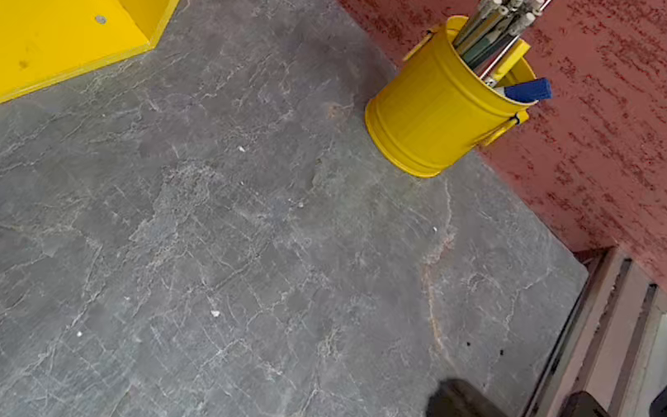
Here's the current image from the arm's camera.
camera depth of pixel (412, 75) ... 54.0 cm.
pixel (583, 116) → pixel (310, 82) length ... 28.9 cm.
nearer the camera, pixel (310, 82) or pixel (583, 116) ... Pixel (310, 82).
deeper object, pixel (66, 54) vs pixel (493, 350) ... Pixel (493, 350).
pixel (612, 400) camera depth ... 58.6 cm.
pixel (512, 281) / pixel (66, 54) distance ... 43.7 cm.
